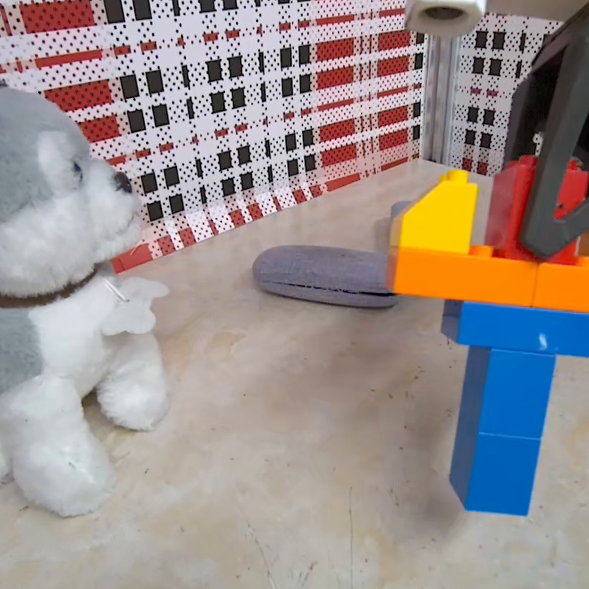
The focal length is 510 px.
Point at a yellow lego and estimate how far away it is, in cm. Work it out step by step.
Pixel: (435, 223)
Edge pixels: (410, 207), (474, 214)
Span in the image = √((474 − 410)² + (214 − 207)²) = 64 px
Actual span ≈ 2.9 cm
Distance from the camera = focal length × actual span / span in the image = 510 × 2.9 / 64 = 23.1 cm
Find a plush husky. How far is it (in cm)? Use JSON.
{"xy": [25, 213], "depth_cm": 25.8}
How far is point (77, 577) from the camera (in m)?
0.288
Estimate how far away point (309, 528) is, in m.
0.305
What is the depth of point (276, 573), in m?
0.284
